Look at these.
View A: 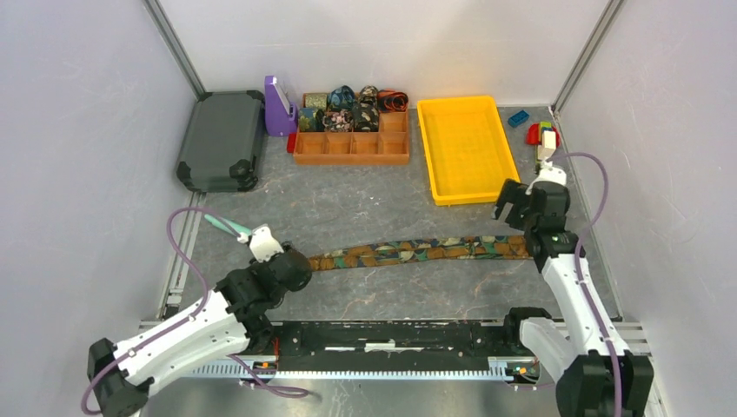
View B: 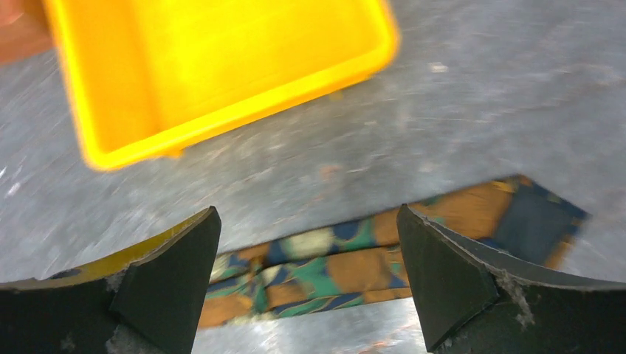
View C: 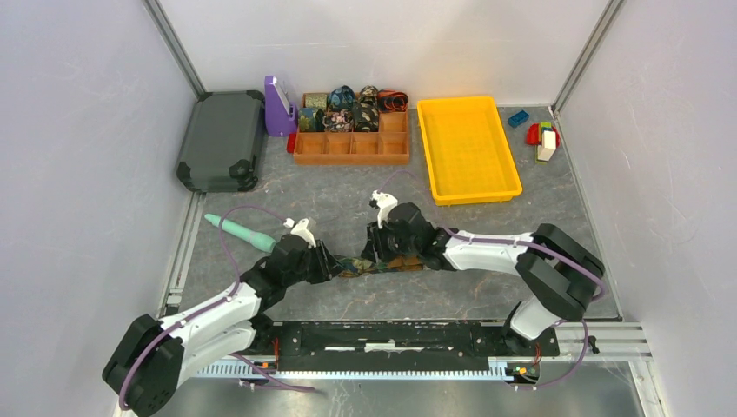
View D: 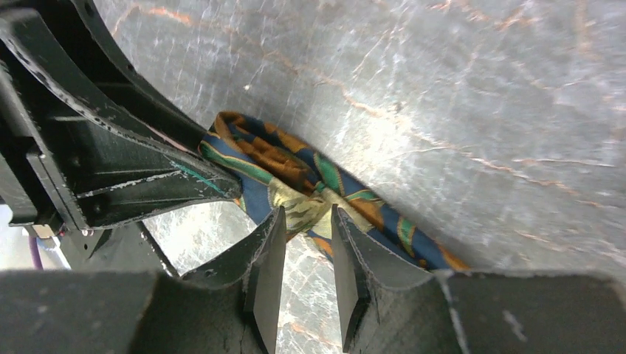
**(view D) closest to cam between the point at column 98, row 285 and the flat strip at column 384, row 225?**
Should be the point at column 98, row 285.

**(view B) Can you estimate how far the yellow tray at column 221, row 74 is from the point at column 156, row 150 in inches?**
Around 3.9 in, point to point.

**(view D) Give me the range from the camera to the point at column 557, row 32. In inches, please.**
That's 5.7 in.

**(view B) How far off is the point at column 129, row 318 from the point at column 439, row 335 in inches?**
Roughly 3.5 in.

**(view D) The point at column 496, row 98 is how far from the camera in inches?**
Close to 6.2 in.

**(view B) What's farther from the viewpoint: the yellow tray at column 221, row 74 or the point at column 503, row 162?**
The yellow tray at column 221, row 74 sits farther back.

